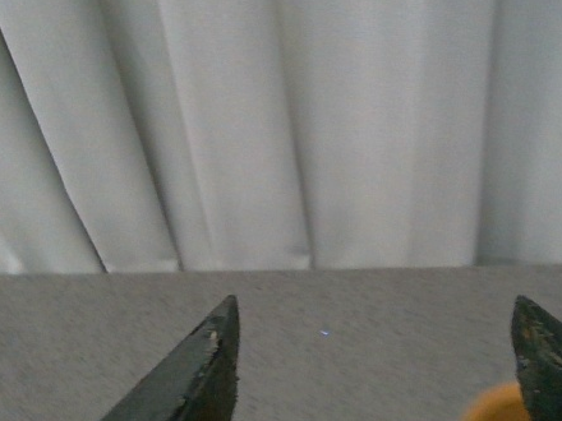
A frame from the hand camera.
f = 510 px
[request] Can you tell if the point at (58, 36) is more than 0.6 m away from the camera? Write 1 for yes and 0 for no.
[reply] 0
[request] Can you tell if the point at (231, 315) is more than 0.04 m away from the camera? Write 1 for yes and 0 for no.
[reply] 1
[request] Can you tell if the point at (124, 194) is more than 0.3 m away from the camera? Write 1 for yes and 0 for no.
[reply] 1
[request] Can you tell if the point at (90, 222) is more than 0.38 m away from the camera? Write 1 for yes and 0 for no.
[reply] 1
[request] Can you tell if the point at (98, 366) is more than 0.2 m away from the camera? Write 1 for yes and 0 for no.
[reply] 1
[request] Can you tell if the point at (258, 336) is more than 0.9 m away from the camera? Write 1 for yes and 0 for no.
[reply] 0
